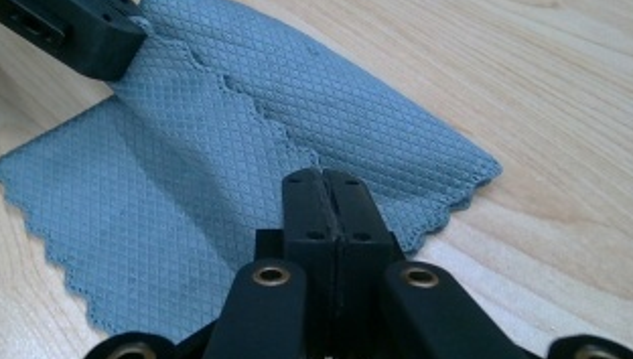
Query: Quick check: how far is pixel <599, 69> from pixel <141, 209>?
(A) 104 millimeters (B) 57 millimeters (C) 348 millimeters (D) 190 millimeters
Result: D
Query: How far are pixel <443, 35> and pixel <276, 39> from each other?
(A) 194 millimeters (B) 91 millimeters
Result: B
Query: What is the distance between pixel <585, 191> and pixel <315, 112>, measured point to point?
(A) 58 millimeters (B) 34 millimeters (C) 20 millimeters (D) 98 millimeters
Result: D
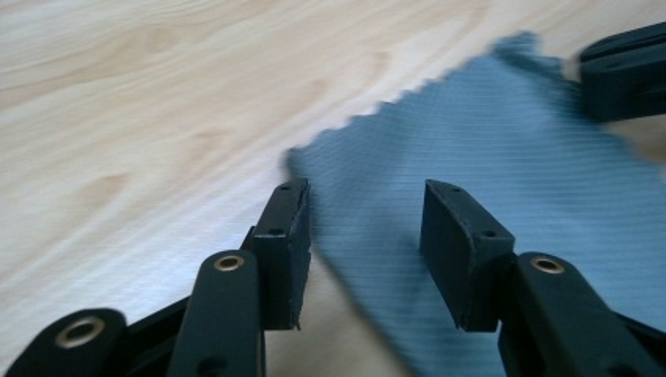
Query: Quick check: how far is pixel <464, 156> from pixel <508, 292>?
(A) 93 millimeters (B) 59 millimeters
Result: B
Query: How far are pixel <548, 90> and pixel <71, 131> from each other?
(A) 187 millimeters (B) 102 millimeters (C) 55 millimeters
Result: A
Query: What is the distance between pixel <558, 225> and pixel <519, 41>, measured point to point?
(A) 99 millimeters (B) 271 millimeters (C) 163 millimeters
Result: A
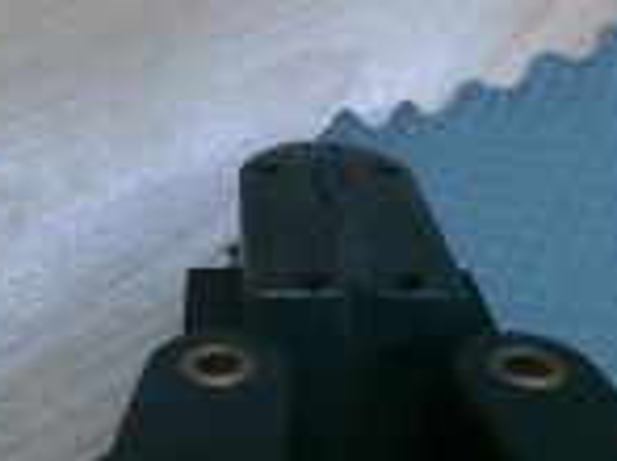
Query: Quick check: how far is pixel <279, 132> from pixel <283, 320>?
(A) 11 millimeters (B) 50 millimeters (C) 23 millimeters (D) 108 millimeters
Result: B
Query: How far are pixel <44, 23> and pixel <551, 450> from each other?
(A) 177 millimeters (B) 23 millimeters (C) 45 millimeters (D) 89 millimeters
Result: D
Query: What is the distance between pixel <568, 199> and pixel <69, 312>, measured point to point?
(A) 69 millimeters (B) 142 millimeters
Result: A
